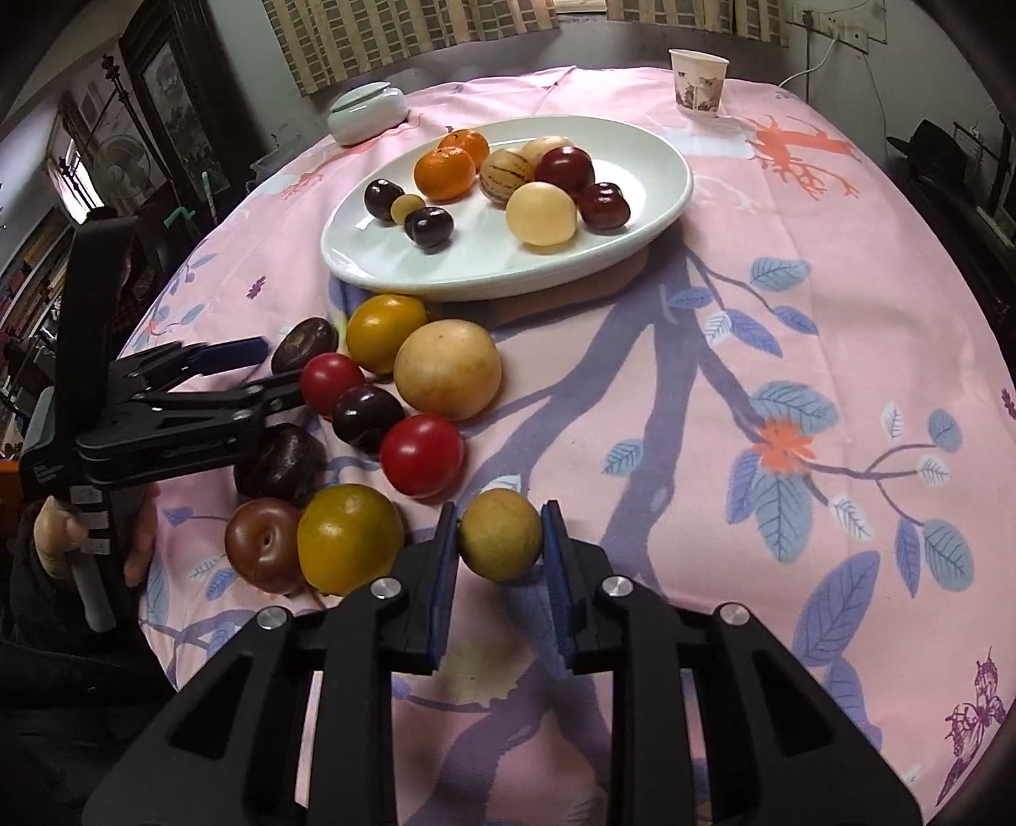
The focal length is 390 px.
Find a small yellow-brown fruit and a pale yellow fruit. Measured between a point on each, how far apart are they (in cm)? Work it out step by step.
Small yellow-brown fruit: pixel (501, 535), depth ≈ 10.5 cm
Pale yellow fruit: pixel (447, 368), depth ≈ 14.8 cm
Gap in the image plane ≈ 5.5 cm
Depth gap = 14.8 − 10.5 = 4.3 cm
Distance = √(gap in the image plane² + depth gap²) = √(5.5² + 4.3²) = 7.0 cm
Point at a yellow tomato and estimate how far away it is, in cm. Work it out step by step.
Pixel: (385, 331)
Edge pixels: (357, 363), (405, 295)
Size in pixels = √((405 − 357)² + (363 − 295)²) = 83 px
Actual size ≈ 3.9 cm
Depth = focal length × actual size / size in pixels = 390 × 3.9 / 83 = 18.3 cm
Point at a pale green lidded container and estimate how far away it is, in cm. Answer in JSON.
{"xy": [367, 114], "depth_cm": 45.0}
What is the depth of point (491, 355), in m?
0.156
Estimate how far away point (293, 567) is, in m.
0.124
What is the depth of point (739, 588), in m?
0.105
